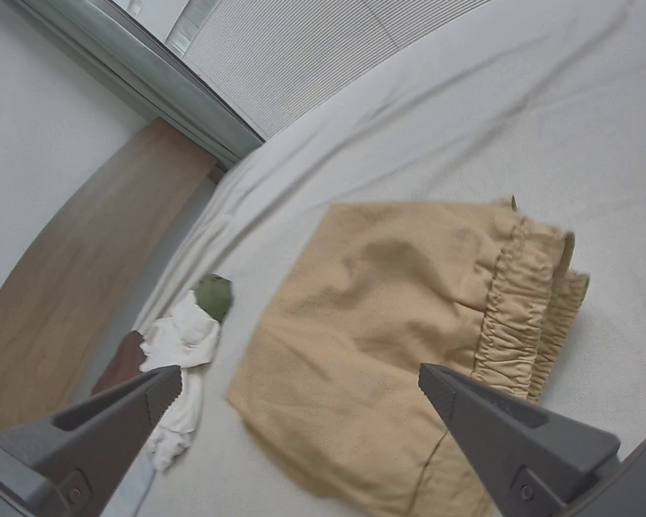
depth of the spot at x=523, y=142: 19.7 centimetres.
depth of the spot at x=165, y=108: 93.8 centimetres.
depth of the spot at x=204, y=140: 108.4 centimetres.
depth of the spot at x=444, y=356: 12.8 centimetres.
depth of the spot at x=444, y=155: 26.3 centimetres.
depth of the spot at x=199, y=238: 79.6 centimetres.
